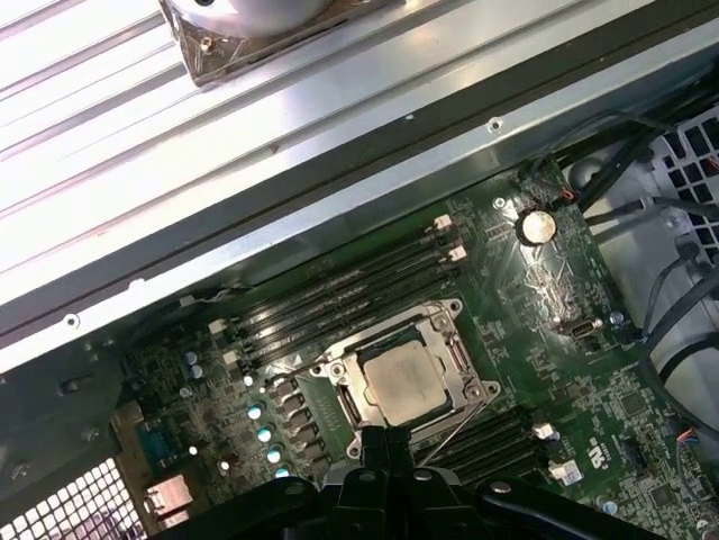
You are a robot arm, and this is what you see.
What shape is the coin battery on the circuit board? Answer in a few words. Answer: Round, like a disc
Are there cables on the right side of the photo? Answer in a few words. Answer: Yes, there are
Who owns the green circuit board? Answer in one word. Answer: Unknown
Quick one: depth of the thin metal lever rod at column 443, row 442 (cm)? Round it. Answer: ~27 cm
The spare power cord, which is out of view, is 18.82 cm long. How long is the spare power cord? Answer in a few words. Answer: 18.82 cm
